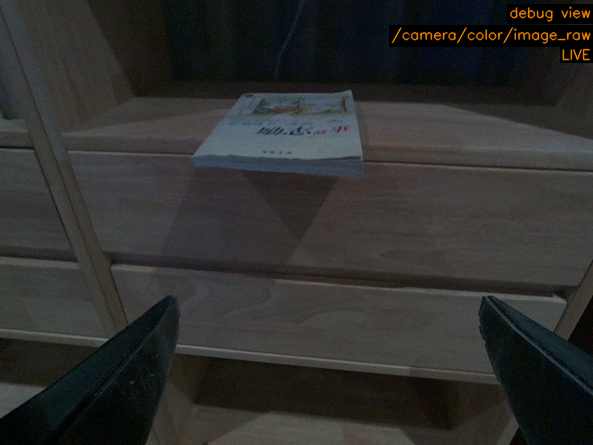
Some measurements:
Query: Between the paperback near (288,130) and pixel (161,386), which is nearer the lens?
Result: pixel (161,386)
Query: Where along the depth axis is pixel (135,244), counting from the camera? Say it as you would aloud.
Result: forty-four centimetres
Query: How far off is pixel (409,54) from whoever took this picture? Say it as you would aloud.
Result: sixty-three centimetres
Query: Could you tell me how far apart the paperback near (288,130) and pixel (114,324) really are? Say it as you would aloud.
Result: thirty-nine centimetres
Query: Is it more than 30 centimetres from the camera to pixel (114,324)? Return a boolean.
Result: true
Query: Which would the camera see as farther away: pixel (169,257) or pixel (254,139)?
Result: pixel (169,257)
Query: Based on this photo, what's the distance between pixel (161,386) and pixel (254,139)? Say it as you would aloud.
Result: twenty-seven centimetres
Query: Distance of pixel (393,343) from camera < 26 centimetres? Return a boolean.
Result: false
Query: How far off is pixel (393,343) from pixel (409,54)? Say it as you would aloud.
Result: forty-eight centimetres
